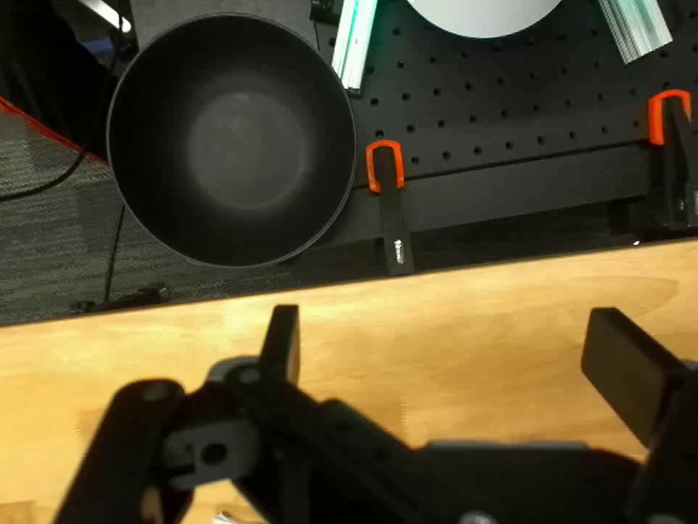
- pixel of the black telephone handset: Can't see any black telephone handset.
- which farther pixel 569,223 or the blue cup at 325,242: Not in the image.
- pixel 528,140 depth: 50.5cm.
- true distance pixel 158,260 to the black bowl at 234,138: 96.5cm.
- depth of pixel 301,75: 46.8cm.
